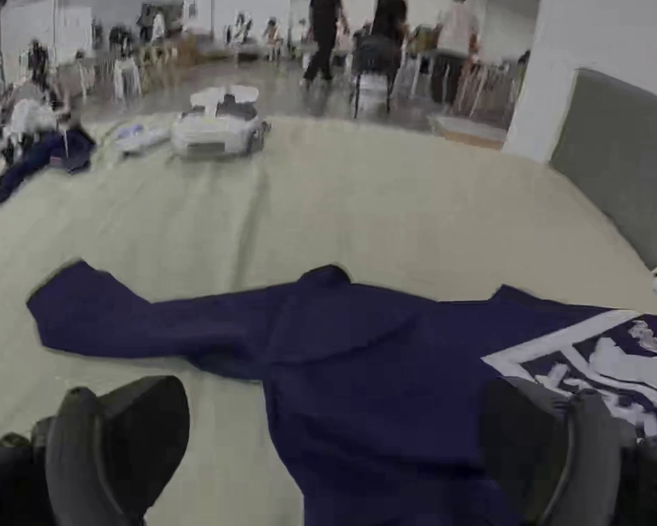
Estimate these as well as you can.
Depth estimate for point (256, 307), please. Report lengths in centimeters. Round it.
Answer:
Roughly 27 centimeters.
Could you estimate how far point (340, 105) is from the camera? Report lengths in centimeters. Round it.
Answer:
Roughly 276 centimeters.
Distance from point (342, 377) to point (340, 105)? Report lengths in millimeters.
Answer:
Roughly 3049 millimeters.
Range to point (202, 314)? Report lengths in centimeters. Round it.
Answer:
Roughly 25 centimeters.
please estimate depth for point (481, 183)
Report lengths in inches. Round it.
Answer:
Roughly 22 inches.
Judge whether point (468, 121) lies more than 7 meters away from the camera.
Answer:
No.
